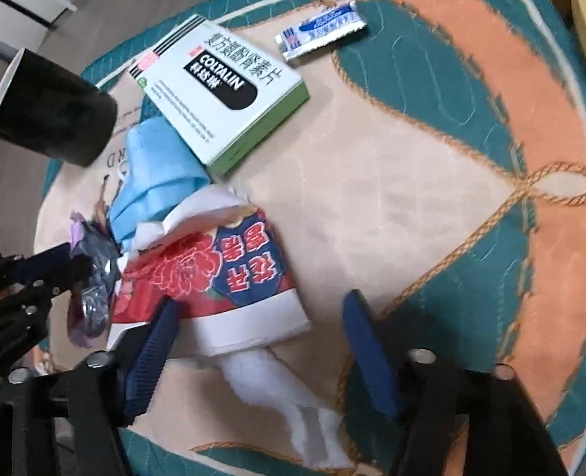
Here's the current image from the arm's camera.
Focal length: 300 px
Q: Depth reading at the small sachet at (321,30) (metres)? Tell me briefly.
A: Roughly 0.148 m from the viewpoint.
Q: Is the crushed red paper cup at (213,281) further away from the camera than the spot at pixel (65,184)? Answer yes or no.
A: No
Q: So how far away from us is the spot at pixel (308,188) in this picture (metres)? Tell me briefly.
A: Roughly 0.152 m from the viewpoint.
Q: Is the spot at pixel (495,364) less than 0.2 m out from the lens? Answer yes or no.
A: Yes
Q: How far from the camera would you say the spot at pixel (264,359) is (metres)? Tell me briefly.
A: Roughly 0.128 m.
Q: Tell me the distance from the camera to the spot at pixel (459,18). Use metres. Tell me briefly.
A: Close to 0.123 m.
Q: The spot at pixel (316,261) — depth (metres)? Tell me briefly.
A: About 0.145 m from the camera.
